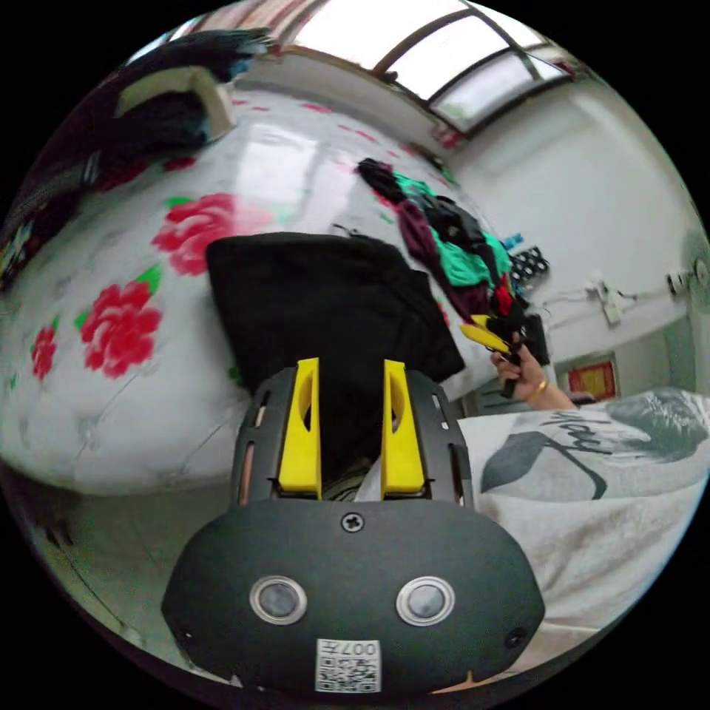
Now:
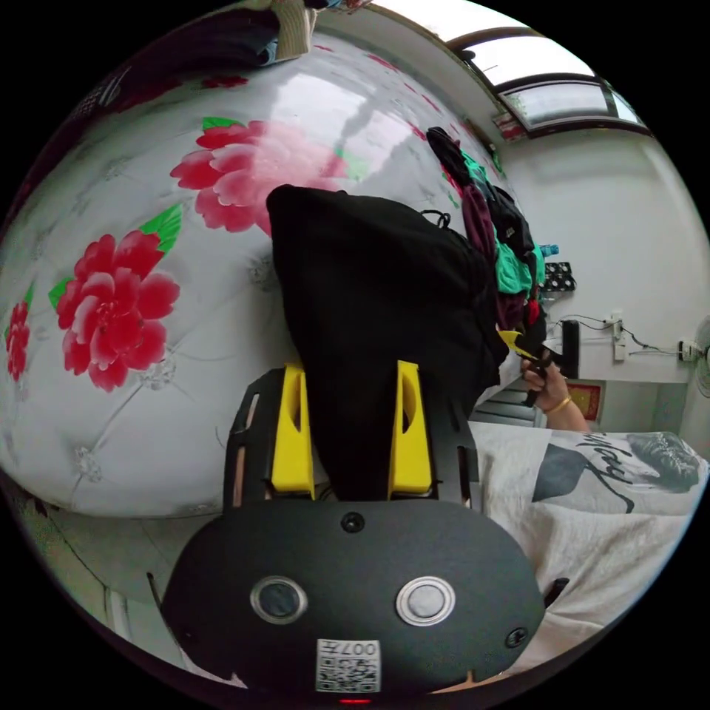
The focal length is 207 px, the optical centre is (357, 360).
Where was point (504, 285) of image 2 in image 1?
[456, 279]
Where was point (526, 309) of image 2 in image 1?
[493, 299]
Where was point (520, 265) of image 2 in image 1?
[471, 258]
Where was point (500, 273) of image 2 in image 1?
[448, 269]
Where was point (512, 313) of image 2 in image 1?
[476, 305]
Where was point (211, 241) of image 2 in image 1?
[181, 284]
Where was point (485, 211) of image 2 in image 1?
[421, 218]
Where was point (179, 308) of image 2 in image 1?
[162, 327]
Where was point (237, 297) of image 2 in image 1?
[199, 317]
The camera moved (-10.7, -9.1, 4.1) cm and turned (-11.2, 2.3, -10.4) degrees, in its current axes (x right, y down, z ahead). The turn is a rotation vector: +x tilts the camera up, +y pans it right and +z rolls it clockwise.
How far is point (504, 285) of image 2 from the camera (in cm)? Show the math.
Same point in image 1: (456, 279)
Lens distortion: too large to triangulate
Estimated depth ≈ 54.1 cm
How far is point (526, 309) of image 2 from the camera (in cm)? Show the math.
Same point in image 1: (493, 299)
Lens distortion: too large to triangulate
Estimated depth ≈ 70.3 cm
